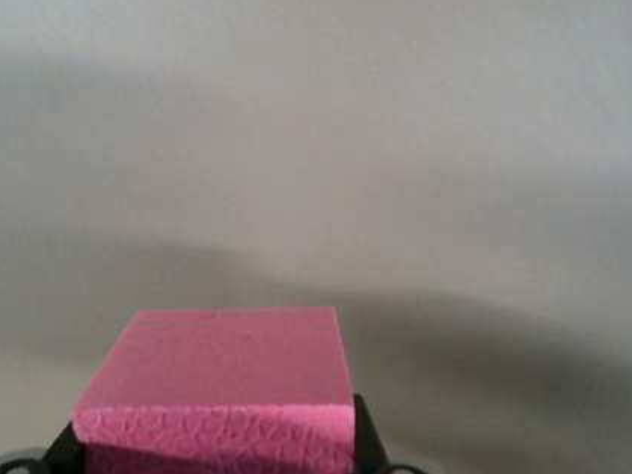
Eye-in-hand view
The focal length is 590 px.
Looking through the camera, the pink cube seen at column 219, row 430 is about 12 cm away.
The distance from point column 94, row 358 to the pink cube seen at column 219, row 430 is 18 cm.
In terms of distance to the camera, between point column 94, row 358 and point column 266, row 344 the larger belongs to point column 94, row 358.
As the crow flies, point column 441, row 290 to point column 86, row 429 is 17 cm.
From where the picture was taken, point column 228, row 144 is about 25 cm away.
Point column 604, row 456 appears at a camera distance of 27 cm.
